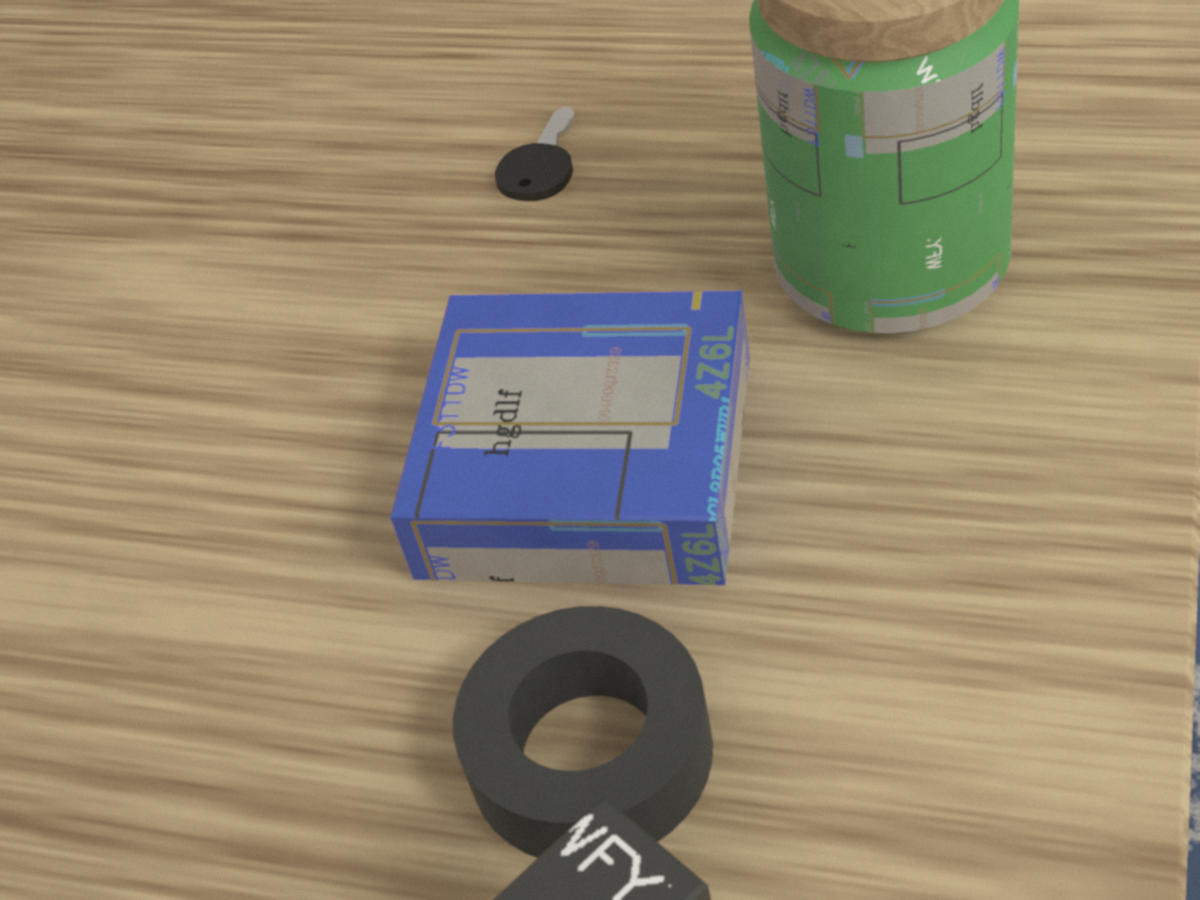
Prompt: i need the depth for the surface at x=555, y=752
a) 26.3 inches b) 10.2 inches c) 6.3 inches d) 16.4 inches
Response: d)

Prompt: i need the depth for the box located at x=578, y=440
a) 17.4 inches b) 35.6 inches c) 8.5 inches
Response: a)

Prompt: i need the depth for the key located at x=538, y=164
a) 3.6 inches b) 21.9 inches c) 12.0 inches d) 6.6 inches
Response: b)

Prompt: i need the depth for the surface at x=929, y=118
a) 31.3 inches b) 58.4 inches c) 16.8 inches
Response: c)

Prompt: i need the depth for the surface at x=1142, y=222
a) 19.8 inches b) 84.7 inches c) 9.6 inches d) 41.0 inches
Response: a)

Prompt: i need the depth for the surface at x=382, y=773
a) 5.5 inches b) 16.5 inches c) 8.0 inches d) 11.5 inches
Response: b)

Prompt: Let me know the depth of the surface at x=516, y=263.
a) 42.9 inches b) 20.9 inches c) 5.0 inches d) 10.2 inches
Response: b)

